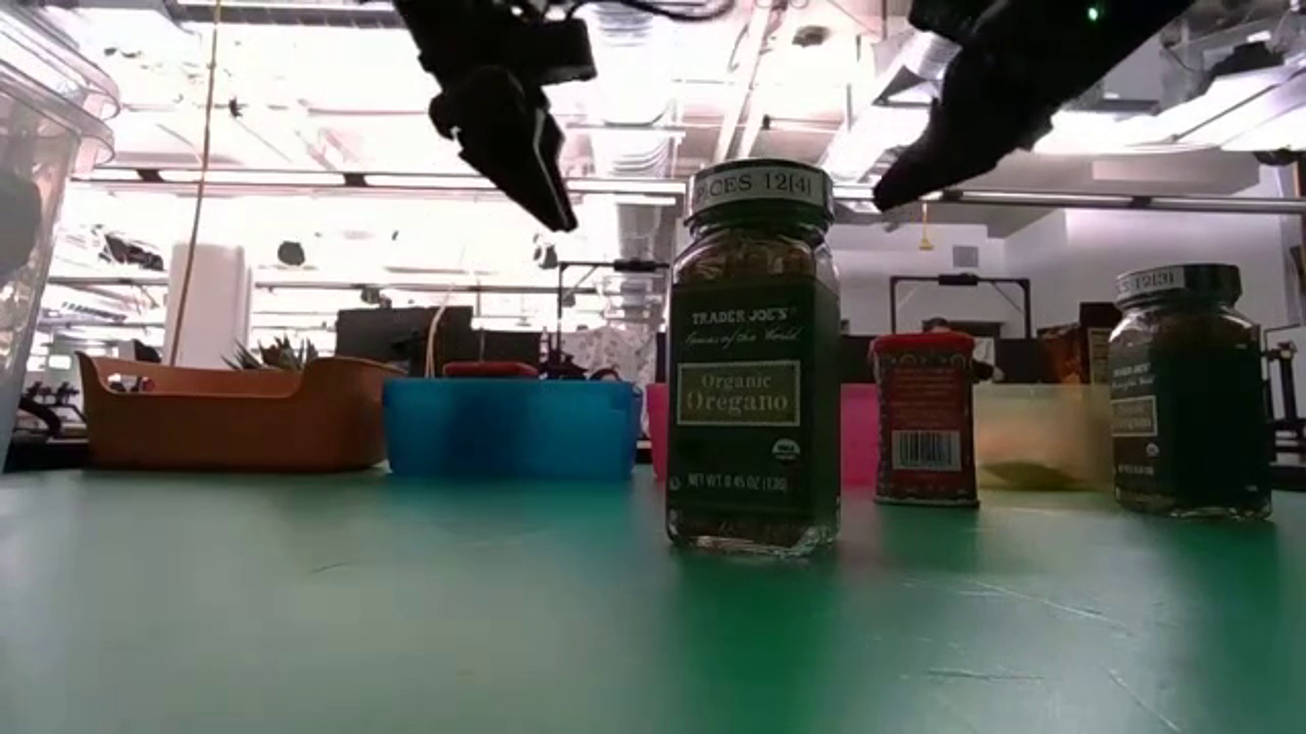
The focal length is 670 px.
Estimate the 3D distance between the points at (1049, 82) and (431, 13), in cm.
36.9
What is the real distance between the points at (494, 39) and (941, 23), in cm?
28.1
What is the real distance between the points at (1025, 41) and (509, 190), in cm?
30.4
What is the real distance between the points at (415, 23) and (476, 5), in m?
0.043
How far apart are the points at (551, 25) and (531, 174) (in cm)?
10.0
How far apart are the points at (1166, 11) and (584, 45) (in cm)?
32.9
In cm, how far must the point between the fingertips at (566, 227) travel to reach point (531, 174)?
5.7
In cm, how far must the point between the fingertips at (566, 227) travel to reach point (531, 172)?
5.8
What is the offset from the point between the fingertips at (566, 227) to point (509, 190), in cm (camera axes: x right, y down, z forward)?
-3.2, -1.5, -4.7
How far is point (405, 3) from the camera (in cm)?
44.3
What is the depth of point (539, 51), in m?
0.447
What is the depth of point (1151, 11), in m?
0.340
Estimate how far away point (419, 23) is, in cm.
44.4
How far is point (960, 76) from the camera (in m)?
0.340
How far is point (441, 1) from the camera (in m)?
0.438
